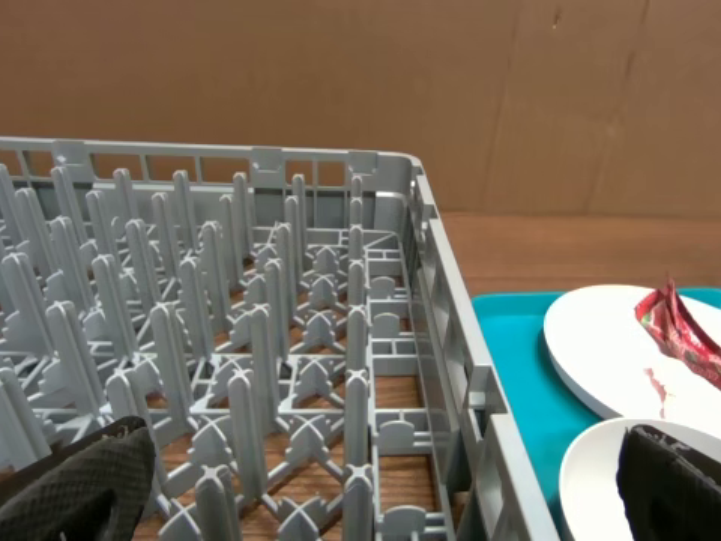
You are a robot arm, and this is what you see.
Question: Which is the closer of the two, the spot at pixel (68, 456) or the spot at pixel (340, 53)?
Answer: the spot at pixel (68, 456)

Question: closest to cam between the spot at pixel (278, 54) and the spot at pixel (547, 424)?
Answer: the spot at pixel (547, 424)

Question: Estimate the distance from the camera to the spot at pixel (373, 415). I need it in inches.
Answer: approx. 11.8 inches

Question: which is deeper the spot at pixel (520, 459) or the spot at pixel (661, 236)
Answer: the spot at pixel (661, 236)

